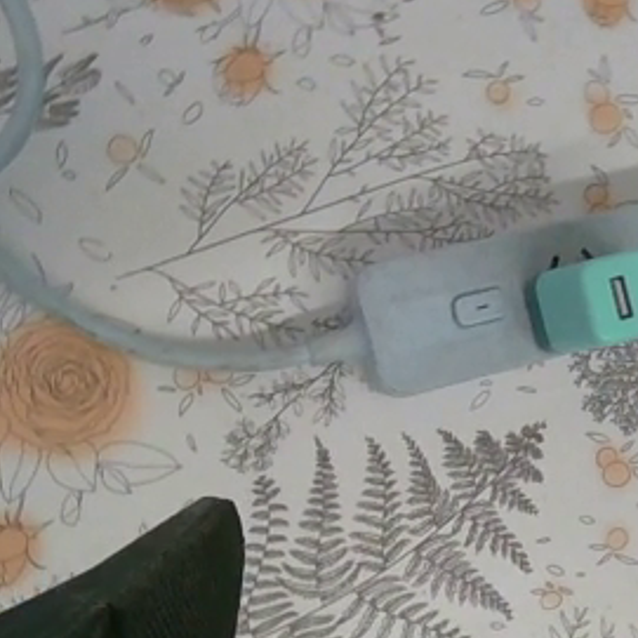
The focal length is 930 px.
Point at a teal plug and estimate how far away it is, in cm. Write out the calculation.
Pixel: (617, 297)
Edges: (610, 257), (629, 340)
Span in pixels = sqrt((629 - 610)^2 + (340 - 257)^2) = 85 px
True span ≈ 2.5 cm
Distance = focal length * true span / span in pixels = 930 * 2.5 / 85 = 27.4 cm
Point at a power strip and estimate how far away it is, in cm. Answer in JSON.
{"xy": [450, 314], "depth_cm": 30.0}
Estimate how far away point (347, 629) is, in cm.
31.8
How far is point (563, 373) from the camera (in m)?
0.341
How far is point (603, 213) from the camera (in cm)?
31.5
